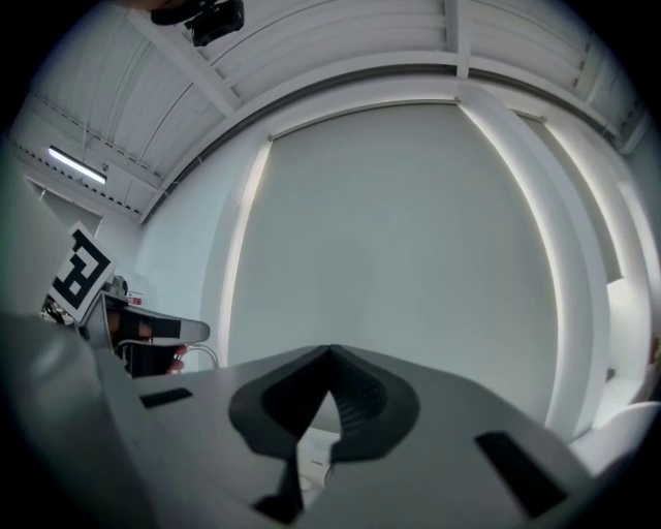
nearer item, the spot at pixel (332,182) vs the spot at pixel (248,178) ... The spot at pixel (332,182)
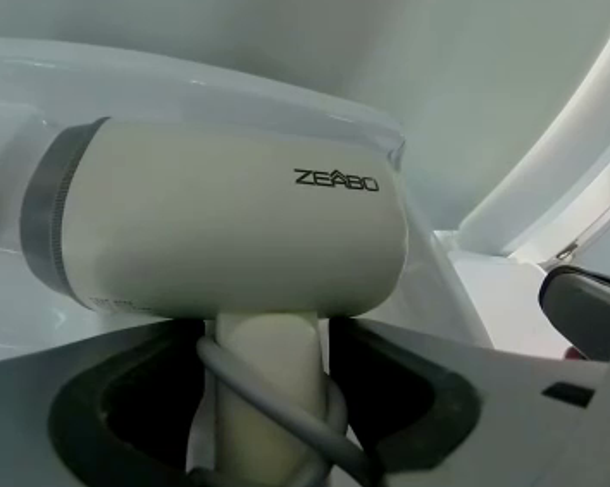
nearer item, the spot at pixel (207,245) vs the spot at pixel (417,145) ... The spot at pixel (207,245)
